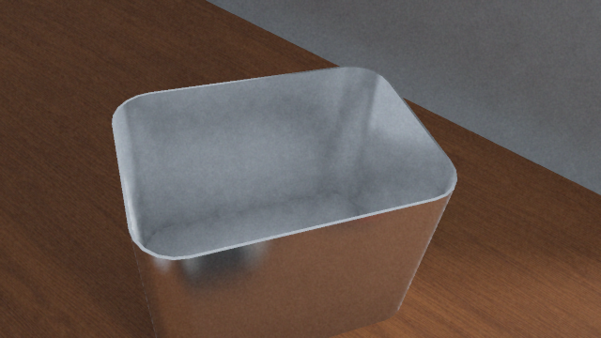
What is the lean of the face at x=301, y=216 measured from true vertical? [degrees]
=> 90°
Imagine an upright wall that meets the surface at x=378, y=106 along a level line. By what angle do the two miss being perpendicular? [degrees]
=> 90°
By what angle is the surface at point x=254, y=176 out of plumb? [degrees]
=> 0°
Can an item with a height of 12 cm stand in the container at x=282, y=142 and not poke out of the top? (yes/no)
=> yes
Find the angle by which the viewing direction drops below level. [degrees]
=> 46°
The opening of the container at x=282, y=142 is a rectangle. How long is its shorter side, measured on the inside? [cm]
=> 19 cm
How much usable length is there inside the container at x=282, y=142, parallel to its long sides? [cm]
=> 27 cm
